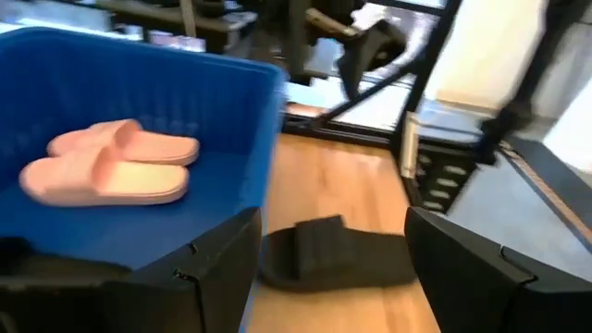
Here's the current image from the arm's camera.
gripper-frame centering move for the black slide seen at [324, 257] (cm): right by 2.3, then down by 19.3
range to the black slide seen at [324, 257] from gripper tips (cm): 31.0
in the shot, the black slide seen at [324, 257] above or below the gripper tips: below
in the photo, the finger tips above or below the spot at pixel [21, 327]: above
